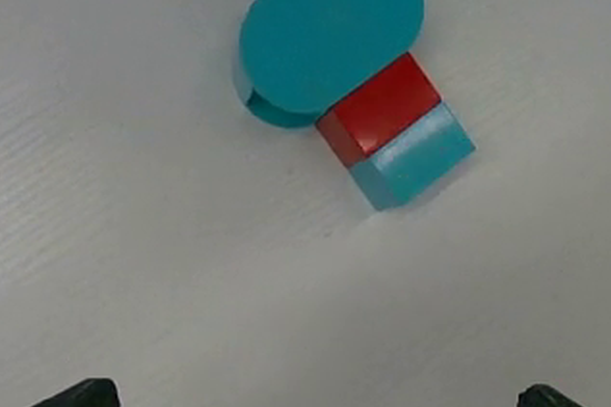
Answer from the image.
At full length, the light blue brick near (411, 157) measures close to 40 mm.
The range from the camera to the red brick near (376, 105) is 236 mm.
A string stretched from the red brick near (376, 105) to the rounded teal brick near (326, 27) would measure 28 mm.
A gripper closing on the light blue brick near (411, 157) needs an opening of about 19 mm.
From where the picture was taken, the light blue brick near (411, 157) is about 239 mm away.
